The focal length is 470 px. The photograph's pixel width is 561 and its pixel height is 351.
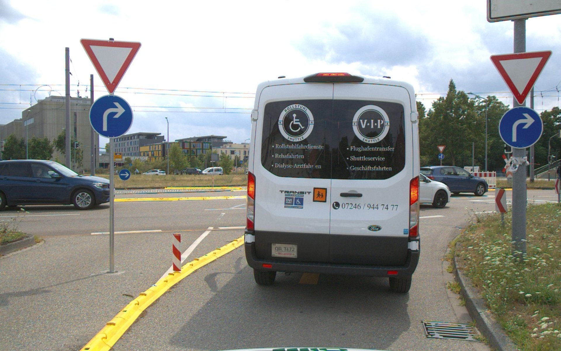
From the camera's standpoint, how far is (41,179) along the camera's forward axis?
15.3m

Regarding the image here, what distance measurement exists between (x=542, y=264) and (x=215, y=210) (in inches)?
427

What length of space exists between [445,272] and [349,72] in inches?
142

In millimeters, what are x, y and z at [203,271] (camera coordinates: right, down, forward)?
(-1189, 1376, 6876)

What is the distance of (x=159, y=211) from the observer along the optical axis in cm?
1527

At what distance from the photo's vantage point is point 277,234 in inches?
202

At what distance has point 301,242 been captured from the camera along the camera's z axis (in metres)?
5.17

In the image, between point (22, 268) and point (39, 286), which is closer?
point (39, 286)

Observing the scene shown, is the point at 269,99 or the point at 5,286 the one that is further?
the point at 5,286

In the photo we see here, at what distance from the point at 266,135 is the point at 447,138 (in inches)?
2397

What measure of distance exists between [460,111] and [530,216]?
169 feet

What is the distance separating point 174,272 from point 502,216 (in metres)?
9.26

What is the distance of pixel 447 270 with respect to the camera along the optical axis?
7201mm

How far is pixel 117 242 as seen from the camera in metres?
9.51

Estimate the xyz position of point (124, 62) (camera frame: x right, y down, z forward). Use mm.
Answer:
(-2304, -1512, 6788)

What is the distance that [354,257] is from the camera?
4.98 meters

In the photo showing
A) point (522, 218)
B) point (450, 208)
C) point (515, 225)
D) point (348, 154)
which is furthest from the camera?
point (450, 208)

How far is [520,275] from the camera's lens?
212 inches

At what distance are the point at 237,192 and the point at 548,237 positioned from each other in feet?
55.0

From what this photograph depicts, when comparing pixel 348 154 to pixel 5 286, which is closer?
pixel 348 154

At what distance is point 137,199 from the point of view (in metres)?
18.9

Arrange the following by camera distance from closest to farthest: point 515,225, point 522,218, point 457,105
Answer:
1. point 515,225
2. point 522,218
3. point 457,105

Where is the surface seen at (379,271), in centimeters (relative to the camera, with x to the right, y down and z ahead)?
(99, 98, 490)
